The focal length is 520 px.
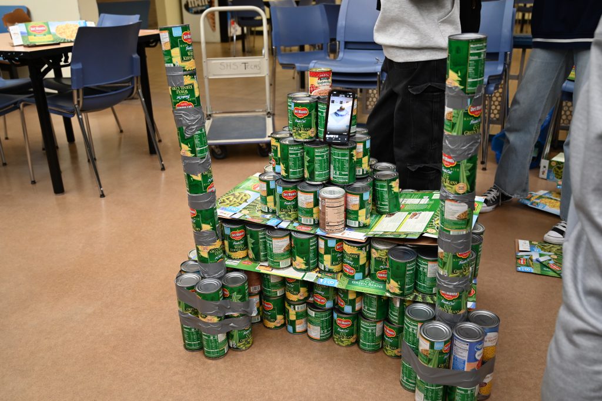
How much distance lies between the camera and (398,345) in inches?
68.2

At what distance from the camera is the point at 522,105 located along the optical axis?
2459mm

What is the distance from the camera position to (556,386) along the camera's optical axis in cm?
88

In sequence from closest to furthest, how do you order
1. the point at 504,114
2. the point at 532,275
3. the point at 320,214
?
the point at 320,214 < the point at 532,275 < the point at 504,114

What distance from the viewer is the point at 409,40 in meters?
1.92

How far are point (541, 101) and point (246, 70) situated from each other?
76.4 inches

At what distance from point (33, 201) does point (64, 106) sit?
0.60 meters

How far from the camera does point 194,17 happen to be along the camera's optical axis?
1002cm

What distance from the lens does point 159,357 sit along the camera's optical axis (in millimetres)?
1786

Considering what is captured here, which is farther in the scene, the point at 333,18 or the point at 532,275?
the point at 333,18

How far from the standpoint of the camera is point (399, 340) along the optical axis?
1728 millimetres

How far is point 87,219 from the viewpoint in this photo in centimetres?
284

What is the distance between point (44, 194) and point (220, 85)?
10.6 ft

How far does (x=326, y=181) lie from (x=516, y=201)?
5.14ft

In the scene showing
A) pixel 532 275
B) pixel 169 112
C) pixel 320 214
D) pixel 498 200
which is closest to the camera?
pixel 320 214

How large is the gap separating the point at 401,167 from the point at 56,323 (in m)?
1.49

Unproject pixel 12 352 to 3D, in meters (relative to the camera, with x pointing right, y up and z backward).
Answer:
(-1.02, -0.54, -1.83)

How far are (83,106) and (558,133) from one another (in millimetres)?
3169

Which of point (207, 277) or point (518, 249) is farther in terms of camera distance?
point (518, 249)

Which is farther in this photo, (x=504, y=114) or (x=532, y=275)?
(x=504, y=114)

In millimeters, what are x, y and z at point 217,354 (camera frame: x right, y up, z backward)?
(-285, -526, -1771)

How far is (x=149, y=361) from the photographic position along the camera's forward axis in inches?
69.6

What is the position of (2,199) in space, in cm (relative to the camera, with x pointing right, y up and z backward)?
(-180, 0, -312)
